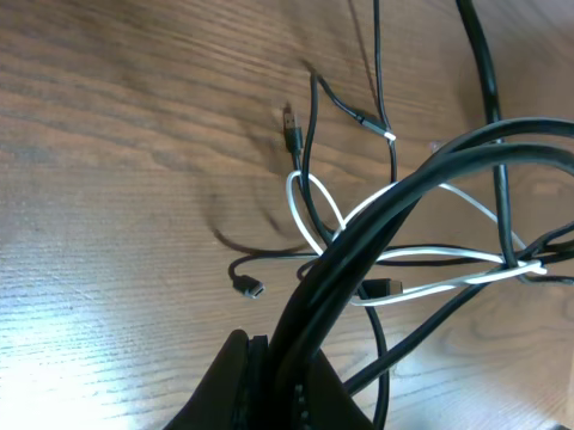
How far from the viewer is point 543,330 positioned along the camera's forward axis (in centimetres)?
69.7

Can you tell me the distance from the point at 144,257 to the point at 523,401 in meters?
0.724

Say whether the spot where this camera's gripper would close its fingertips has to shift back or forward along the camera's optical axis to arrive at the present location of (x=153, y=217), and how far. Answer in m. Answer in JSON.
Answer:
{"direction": "forward", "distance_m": 0.170}

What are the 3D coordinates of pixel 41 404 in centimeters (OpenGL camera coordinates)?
(-15.5, -11.9, -23.6)

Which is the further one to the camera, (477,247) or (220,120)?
(477,247)

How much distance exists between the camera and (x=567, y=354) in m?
0.786

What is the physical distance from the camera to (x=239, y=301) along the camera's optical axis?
31.5 centimetres

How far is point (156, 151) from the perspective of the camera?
0.857ft

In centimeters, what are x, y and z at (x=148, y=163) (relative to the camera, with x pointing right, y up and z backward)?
(-9.4, 3.5, -26.0)

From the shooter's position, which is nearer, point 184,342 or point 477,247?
point 184,342

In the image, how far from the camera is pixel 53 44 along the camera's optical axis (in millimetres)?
219

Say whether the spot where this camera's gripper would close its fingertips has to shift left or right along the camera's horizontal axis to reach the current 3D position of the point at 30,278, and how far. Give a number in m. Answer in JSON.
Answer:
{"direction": "left", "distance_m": 0.149}

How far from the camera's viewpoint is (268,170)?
0.317 meters

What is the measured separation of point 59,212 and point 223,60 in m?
0.154

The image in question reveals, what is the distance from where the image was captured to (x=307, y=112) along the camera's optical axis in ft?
1.095

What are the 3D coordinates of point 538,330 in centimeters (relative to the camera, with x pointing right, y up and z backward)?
(43.6, -20.0, -68.6)

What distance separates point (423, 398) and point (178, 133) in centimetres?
44.5

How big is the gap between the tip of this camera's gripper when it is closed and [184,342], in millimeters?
217

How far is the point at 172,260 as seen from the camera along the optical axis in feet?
0.910

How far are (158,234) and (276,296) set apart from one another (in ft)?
0.395

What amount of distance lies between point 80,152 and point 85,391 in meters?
0.158

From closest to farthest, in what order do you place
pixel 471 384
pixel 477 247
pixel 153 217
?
pixel 153 217 → pixel 477 247 → pixel 471 384

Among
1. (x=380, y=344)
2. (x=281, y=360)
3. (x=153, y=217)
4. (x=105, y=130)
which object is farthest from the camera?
(x=380, y=344)

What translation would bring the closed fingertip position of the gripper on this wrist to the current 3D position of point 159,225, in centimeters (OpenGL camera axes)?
(-8.5, 2.7, -17.4)

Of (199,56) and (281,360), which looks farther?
(199,56)

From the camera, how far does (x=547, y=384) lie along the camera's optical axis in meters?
0.740

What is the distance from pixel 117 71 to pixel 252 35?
0.353 feet
